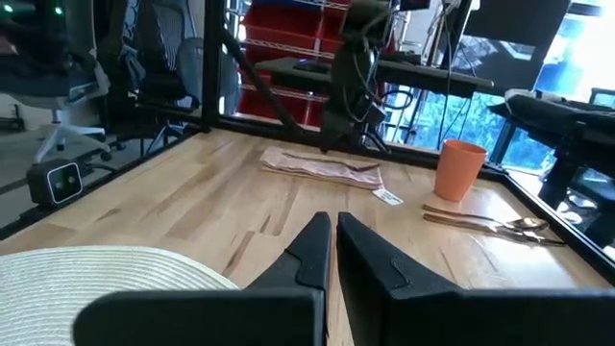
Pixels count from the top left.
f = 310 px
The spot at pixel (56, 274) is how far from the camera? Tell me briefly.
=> 0.29 m or so.
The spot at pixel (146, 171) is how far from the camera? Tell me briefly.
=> 0.51 m or so.
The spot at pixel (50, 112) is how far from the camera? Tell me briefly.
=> 2.37 m or so.
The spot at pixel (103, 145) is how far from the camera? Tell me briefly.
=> 2.32 m or so.
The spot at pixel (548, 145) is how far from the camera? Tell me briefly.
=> 1.13 m or so.
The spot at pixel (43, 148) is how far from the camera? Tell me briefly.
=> 2.14 m or so.
